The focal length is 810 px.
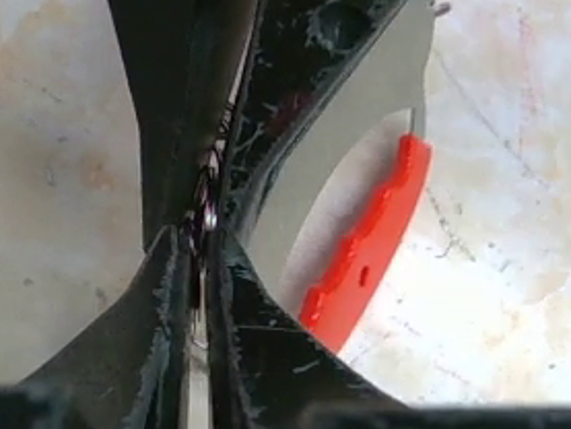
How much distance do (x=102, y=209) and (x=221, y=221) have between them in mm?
117

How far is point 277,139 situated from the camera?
0.13 meters

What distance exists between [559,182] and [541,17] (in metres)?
0.07

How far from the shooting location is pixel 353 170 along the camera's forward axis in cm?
27.6

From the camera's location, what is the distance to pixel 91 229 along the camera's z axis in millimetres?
251

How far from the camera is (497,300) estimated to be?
0.906 ft

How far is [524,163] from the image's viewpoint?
29.3cm

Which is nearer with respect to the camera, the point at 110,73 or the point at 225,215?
the point at 225,215

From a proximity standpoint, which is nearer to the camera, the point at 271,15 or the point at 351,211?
the point at 271,15

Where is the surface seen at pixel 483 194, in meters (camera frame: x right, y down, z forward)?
(0.067, -0.007, 0.286)

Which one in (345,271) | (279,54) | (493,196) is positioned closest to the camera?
(279,54)

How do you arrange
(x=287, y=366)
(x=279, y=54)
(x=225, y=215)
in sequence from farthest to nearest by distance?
(x=225, y=215) → (x=279, y=54) → (x=287, y=366)

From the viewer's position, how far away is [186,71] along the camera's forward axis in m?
0.12

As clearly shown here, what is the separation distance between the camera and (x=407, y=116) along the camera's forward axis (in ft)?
0.94

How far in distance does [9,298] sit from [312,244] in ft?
0.32

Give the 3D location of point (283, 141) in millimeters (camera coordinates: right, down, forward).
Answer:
(0, -12, 129)

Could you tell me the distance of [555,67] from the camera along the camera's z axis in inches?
12.11

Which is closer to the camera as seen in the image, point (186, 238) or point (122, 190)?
point (186, 238)

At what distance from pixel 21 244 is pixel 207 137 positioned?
0.13m

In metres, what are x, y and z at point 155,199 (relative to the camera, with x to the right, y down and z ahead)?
(-0.025, -0.003, 0.152)

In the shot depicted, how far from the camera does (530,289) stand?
0.28 metres

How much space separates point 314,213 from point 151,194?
0.12 metres

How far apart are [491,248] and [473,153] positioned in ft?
0.11
